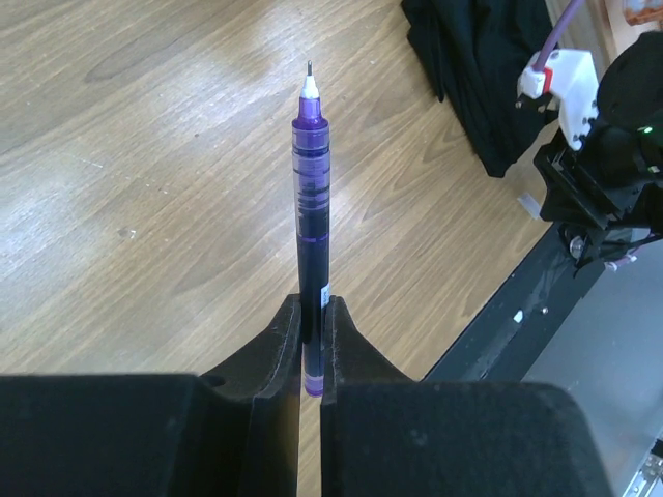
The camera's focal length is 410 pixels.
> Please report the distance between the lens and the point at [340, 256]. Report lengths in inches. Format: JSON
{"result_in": 14.7}
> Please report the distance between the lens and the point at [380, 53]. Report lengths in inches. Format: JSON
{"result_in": 14.7}
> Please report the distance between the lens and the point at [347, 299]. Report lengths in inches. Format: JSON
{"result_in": 15.1}
